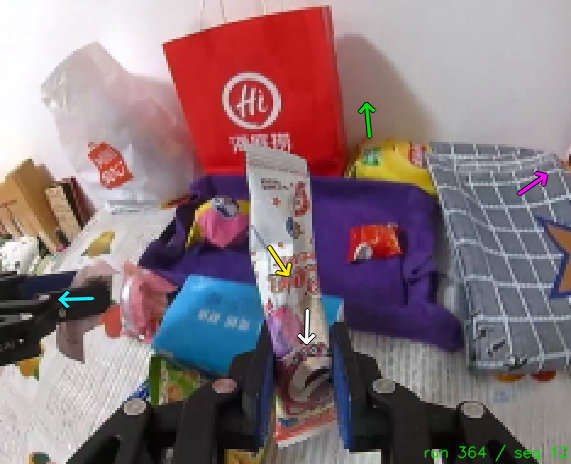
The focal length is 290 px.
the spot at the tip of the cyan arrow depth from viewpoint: 0.125 m
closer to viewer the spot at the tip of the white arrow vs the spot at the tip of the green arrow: the spot at the tip of the white arrow
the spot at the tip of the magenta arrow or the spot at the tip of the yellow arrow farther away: the spot at the tip of the magenta arrow
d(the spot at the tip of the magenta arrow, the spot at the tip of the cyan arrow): 0.536 m
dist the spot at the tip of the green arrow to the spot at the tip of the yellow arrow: 0.431 m
